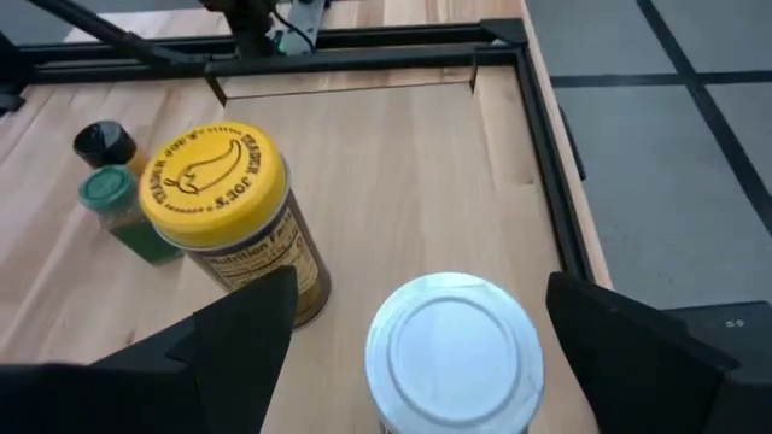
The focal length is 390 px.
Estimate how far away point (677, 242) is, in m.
1.172
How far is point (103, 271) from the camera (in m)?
0.406
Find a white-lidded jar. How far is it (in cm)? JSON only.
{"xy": [452, 351], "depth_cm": 9.5}
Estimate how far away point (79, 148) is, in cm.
34.8
